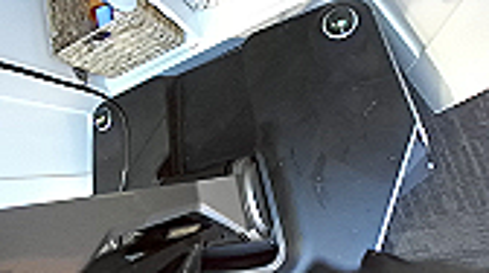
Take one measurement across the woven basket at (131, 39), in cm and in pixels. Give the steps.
Real size ≈ 38.0 cm
Endpoints: (50, 39), (181, 39)
Size in pixels = 181 − 50 = 131 px
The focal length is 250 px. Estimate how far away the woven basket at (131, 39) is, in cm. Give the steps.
Distance from the camera = focal length × real size ÷ size in pixels = 250 × 38.0 ÷ 131 = 72.5 cm
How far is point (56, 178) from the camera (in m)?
0.631
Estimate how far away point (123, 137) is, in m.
0.576
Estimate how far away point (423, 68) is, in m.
0.467
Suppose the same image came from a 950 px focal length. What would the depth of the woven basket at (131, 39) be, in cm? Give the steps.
Distance from the camera = focal length × real size ÷ size in pixels = 950 × 38.0 ÷ 131 = 275.6 cm
